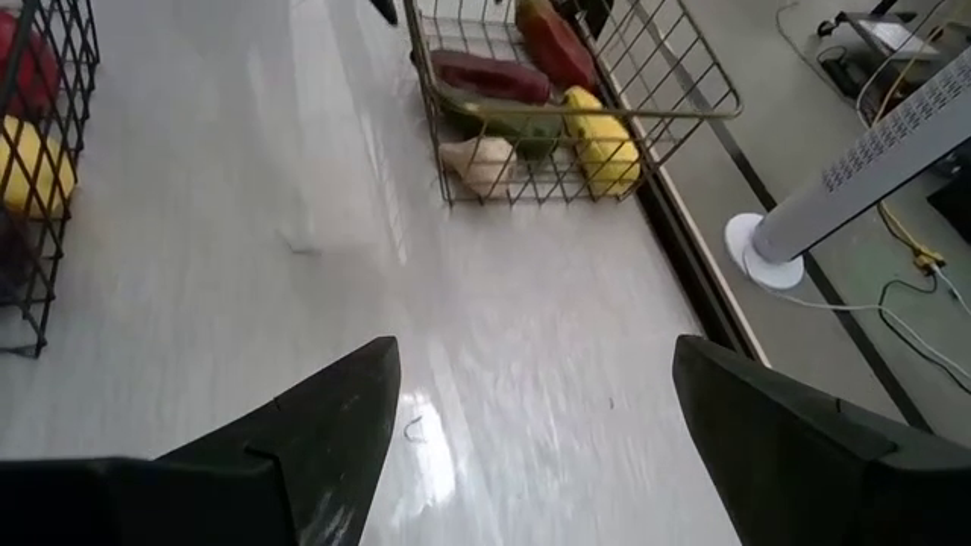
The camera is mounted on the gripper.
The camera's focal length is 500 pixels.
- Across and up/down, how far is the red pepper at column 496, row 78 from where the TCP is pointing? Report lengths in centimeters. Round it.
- Left 1 centimetre, up 7 centimetres
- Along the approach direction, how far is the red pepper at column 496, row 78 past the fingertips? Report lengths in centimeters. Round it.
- Around 37 centimetres
